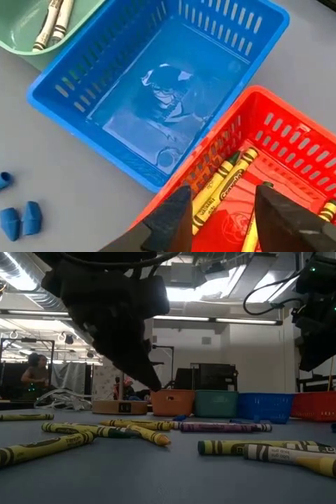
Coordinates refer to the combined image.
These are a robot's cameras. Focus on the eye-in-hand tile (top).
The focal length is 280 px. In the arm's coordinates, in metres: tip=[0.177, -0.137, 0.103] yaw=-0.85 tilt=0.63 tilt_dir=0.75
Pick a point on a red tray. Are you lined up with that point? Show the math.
Red tray: at (315, 176)
Going straight down, the gripper lands at: (214, 215)
Error right in the picture ≈ 0.072 m
Error up in the picture ≈ 0.027 m
Picture right, in the arm's axes = (cos(yaw), sin(yaw)) = (cos(-0.85), sin(-0.85)) = (0.660, -0.751)
Picture up, in the arm's axes = (-sin(yaw), cos(yaw)) = (0.751, 0.660)
Move = error right · picture right + error up · picture up = 0.072 · (0.660, -0.751) + 0.027 · (0.751, 0.660) = (0.068, -0.036) m
Target = tip + move = (0.177, -0.137) + (0.068, -0.036) = (0.245, -0.173) m
Length of the move = √(0.068² + (-0.036)²) = 0.077 m
Lined up (within 0.02 m)? 0.077 ≥ 0.02, so no
